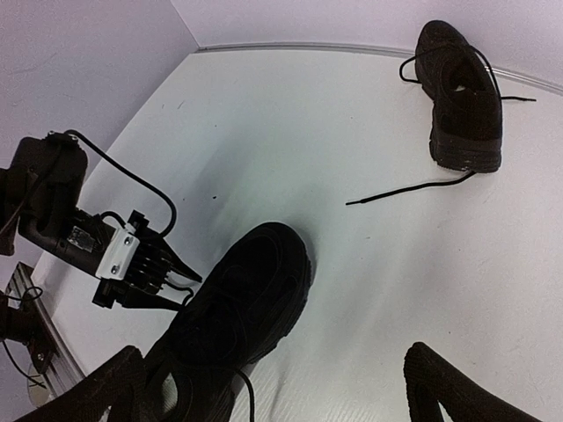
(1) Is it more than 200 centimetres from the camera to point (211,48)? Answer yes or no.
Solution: no
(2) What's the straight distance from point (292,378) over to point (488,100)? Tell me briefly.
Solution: Just about 35.2 centimetres.
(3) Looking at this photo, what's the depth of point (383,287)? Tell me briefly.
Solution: Approximately 29.1 centimetres.
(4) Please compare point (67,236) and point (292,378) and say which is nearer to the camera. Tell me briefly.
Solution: Pretty sure it's point (67,236).
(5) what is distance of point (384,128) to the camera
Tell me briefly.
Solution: The camera is 38.4 centimetres from point (384,128).
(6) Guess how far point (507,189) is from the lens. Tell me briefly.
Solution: Looks like 28.3 centimetres.
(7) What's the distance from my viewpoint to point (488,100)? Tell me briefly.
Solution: 24.6 centimetres.
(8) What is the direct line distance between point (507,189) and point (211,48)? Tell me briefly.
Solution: Close to 74.8 centimetres.
